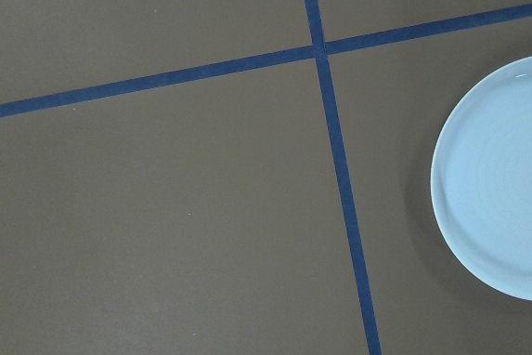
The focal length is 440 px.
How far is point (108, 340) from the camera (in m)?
0.359
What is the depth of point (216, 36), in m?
0.342
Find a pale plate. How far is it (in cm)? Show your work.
Pixel: (519, 179)
Opposite edges: (512, 62), (512, 295)
Apparent size = 295 - 62 = 233 px
Actual size ~ 18.2 cm
Distance from the camera = focal length * actual size / apparent size = 440 * 18.2 / 233 = 34.4 cm
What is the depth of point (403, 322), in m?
0.353
